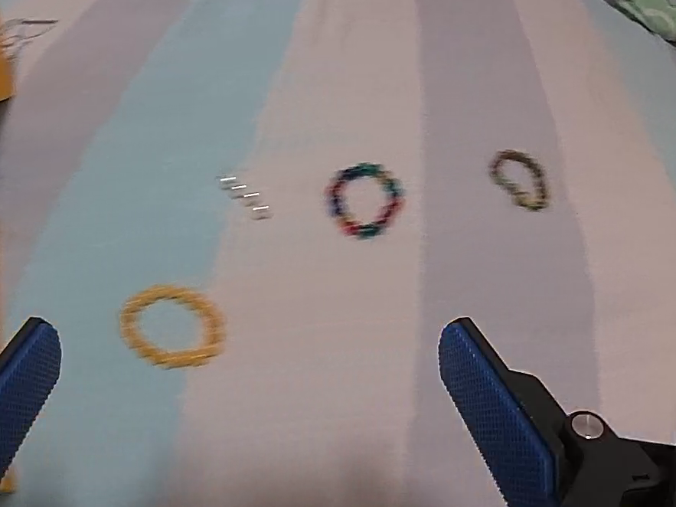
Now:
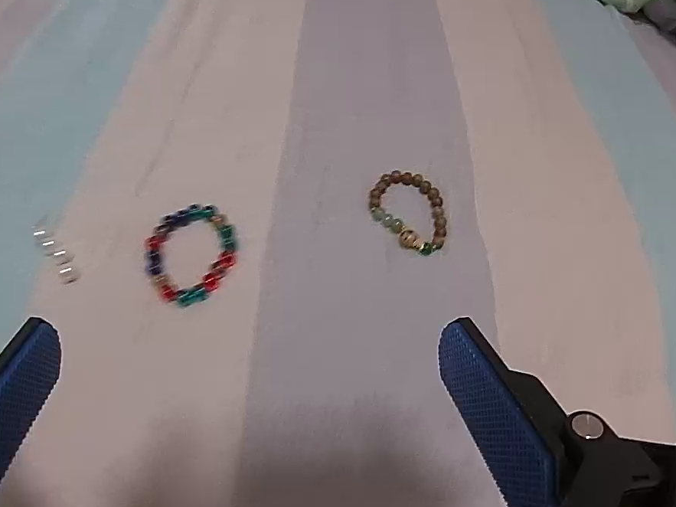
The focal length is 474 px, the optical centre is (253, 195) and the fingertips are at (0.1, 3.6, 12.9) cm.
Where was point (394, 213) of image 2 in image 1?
[509, 179]
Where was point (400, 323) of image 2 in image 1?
[522, 266]
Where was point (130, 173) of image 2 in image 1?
[301, 137]
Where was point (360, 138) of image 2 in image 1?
[478, 122]
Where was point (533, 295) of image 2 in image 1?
[610, 249]
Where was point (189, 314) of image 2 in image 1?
[369, 244]
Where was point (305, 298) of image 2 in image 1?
[455, 235]
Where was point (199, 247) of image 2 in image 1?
[372, 195]
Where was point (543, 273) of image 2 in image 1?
[616, 234]
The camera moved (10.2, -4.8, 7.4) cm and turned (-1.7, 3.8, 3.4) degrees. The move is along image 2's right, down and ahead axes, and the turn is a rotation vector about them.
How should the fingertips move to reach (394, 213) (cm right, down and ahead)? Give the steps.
Match in image 1: (509, 179)
Lens distortion: too large to triangulate
Depth by eye ~ 30.8 cm
Right of the camera ~ 9.4 cm
Down from the camera ~ 1.2 cm
Offset = (right, down, depth) - fingertips = (9.4, 1.2, 30.8) - (0.1, 3.6, 12.9) = (9.3, -2.4, 17.9) cm
If I closed now, would that point be between the fingertips? no
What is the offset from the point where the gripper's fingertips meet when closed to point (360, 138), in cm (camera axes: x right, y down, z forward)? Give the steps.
Match in image 1: (478, 122)
Lens distortion: too large to triangulate
Depth by eye ~ 34.9 cm
Right of the camera ~ 8.0 cm
Down from the camera ~ -4.3 cm
Offset = (right, down, depth) - fingertips = (8.0, -4.3, 34.9) - (0.1, 3.6, 12.9) = (7.9, -7.9, 22.0) cm
If I closed now, would that point be between the fingertips? no
